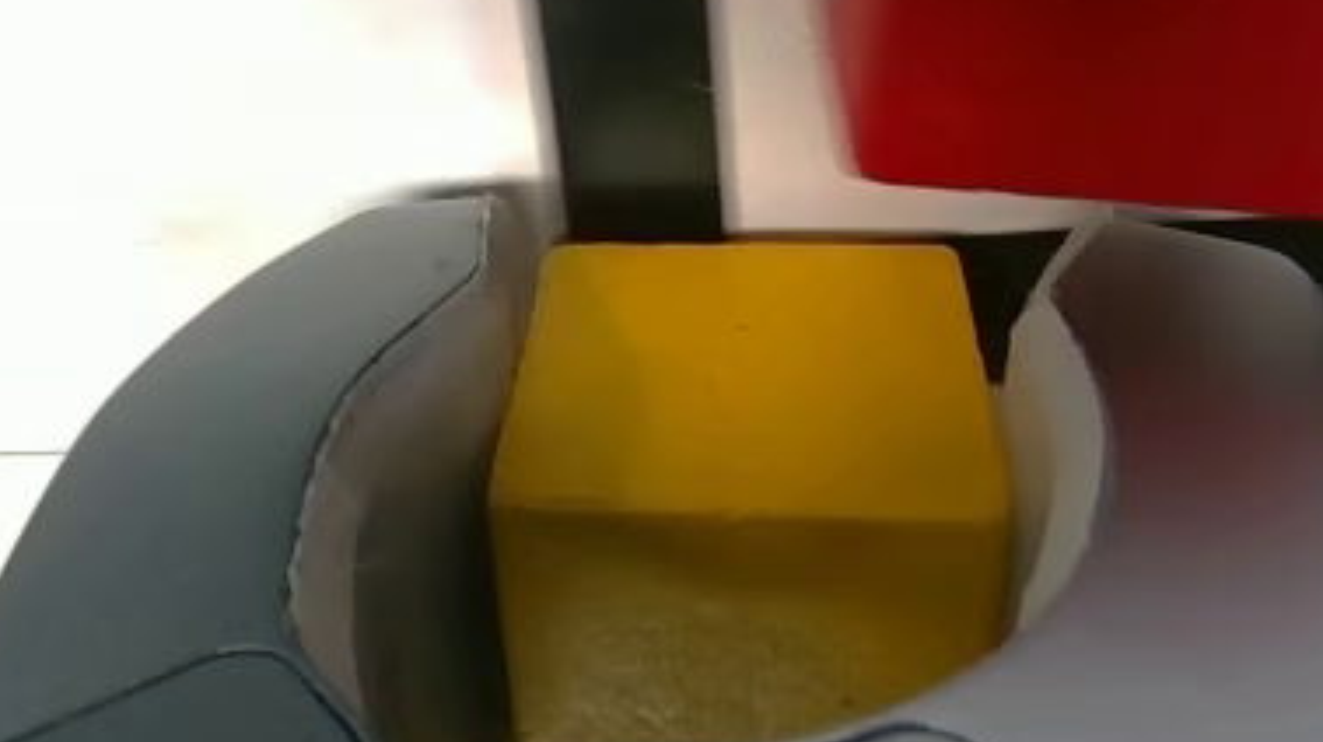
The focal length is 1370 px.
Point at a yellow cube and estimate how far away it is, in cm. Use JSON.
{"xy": [747, 463], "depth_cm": 11.0}
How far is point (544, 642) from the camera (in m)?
0.117
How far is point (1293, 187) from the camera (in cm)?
8.9
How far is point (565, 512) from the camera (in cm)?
10.9
